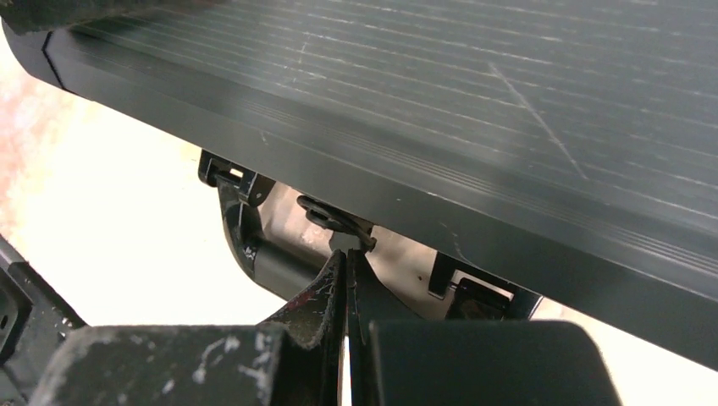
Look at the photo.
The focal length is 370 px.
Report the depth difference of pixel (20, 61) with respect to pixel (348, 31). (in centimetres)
Close to 5.6 cm.

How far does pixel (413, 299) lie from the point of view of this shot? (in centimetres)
Looks like 17.6 cm.

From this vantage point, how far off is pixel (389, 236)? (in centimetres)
Close to 18.4 cm.

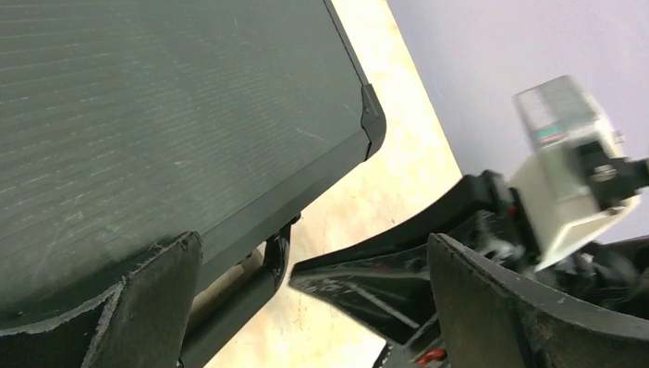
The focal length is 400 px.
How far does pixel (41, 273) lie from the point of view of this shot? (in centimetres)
Looks like 11.4 cm.

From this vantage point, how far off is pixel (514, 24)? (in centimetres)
Close to 65.6 cm.

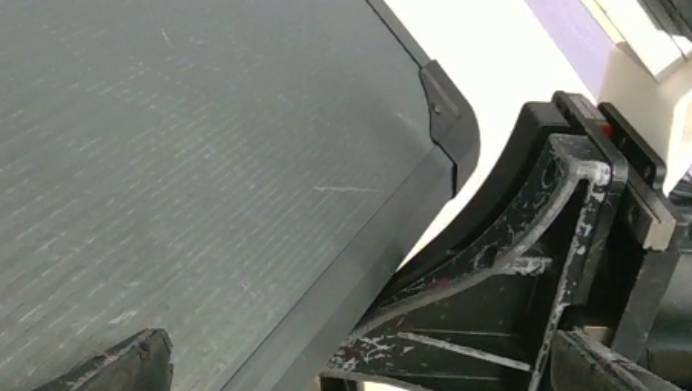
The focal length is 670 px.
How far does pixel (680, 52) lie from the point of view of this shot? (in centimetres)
Looks like 17.5 cm.

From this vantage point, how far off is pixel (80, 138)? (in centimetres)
Close to 16.6 cm.

